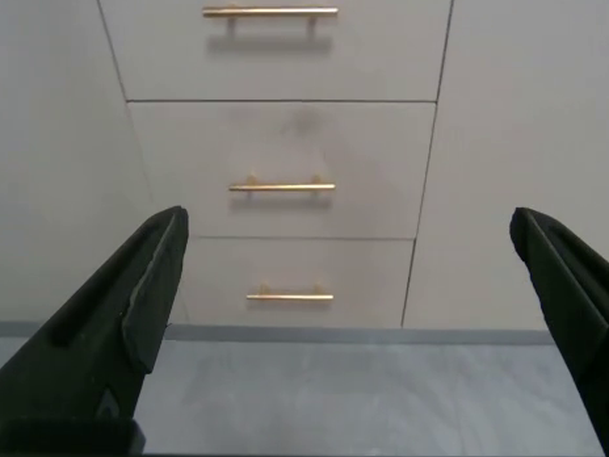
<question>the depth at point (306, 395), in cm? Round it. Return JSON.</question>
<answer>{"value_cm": 79}</answer>
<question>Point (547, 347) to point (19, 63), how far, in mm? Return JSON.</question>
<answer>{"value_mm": 1024}</answer>
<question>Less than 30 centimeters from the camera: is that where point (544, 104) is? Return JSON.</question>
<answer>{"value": false}</answer>
